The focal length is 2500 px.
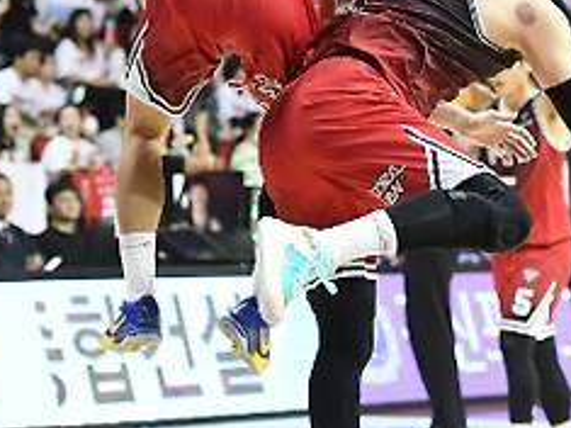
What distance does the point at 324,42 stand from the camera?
8233 millimetres

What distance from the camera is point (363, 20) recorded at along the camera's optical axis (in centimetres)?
824

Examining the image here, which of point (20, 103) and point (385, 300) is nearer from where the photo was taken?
point (385, 300)

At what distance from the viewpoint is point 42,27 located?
2173 centimetres

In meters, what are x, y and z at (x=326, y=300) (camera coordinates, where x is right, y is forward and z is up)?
(0.13, 8.17, -0.28)

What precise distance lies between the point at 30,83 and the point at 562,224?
889 cm

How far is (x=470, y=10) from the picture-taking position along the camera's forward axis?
26.5 feet

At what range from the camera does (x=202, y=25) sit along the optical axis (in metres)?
8.26

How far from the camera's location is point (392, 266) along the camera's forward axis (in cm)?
1760

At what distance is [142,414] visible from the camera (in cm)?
1557

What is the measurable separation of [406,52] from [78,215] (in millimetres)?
9503

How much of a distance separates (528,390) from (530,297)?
448 mm

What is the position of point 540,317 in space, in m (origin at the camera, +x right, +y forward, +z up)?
(1.24, 12.19, -0.50)

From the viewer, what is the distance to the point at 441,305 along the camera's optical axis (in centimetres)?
1396

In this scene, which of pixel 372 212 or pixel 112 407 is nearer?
pixel 372 212

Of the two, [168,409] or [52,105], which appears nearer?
[168,409]

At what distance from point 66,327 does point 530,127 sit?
386 centimetres

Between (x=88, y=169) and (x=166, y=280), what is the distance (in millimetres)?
2927

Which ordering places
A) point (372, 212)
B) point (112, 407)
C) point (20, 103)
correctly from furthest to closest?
point (20, 103)
point (112, 407)
point (372, 212)

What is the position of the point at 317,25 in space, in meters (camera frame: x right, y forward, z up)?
(0.11, 8.36, 0.63)

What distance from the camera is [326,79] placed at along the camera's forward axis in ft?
26.3

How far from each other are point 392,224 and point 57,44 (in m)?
13.8

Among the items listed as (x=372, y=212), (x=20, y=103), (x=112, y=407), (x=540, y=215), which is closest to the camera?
(x=372, y=212)
